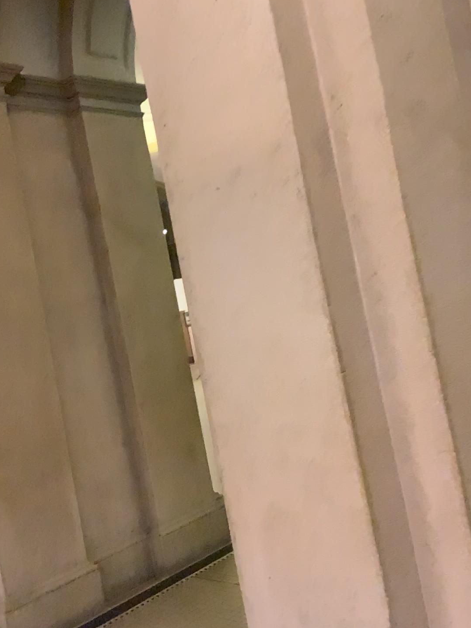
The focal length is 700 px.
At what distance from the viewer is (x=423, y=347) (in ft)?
6.34

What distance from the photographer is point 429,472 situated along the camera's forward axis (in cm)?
197

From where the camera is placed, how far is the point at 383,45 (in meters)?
1.98

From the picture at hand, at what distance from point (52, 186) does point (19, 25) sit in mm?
988

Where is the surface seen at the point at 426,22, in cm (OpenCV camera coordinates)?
(61, -93, 223)

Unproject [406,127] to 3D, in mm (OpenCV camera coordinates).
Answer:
(490, -535, 2009)

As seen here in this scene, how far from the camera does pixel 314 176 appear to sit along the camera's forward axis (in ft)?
6.49

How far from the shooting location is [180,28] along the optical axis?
2121mm

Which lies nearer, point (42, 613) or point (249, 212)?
point (249, 212)

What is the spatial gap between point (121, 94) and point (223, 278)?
306 cm

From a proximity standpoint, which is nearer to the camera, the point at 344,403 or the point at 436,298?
the point at 344,403

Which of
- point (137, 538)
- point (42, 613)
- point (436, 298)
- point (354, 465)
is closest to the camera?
point (354, 465)

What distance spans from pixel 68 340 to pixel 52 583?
4.50 feet

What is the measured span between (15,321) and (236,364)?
2174mm

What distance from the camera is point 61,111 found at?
448cm

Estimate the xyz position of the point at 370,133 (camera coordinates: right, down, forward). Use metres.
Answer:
(0.38, -0.50, 1.95)

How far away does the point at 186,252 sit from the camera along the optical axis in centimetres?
221

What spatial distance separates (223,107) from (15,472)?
2.57m

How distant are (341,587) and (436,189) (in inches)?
46.5

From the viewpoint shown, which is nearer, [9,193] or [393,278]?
[393,278]

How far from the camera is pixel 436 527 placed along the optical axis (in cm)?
199

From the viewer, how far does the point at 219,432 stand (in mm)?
2244

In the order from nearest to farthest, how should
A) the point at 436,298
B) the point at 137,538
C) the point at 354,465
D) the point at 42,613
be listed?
the point at 354,465, the point at 436,298, the point at 42,613, the point at 137,538
